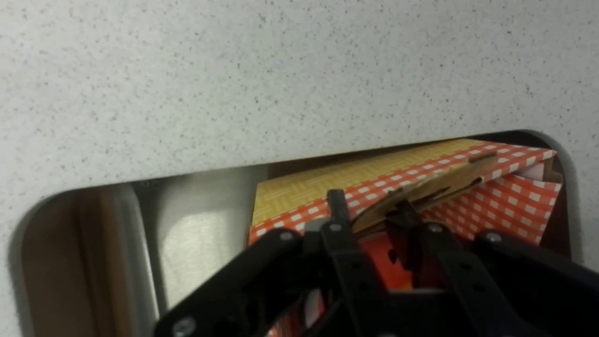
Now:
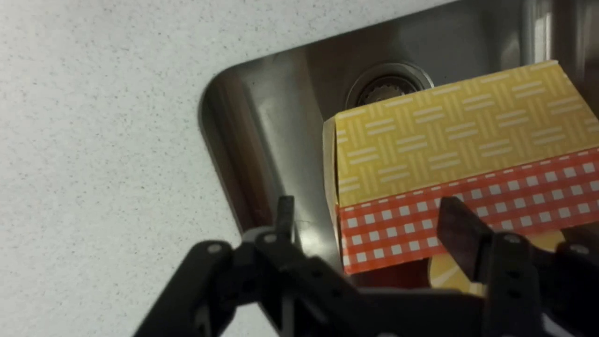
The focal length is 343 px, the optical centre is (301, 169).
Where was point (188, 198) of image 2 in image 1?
out of view
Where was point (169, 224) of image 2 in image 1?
out of view
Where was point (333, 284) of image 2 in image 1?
on the gripper
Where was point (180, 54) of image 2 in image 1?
[2, 168]
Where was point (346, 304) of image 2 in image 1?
on the gripper
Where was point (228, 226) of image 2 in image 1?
out of view
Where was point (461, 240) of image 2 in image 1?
on the gripper
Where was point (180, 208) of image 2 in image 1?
out of view
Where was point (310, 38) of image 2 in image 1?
[175, 170]
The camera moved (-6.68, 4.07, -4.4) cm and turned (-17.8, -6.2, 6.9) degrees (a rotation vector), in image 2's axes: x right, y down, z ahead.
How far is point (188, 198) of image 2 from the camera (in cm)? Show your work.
Same point in image 1: out of view, so can't triangulate
Depth ≈ 30.3 cm
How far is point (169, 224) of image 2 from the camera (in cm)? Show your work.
Same point in image 1: out of view, so can't triangulate
Depth ≈ 31.2 cm
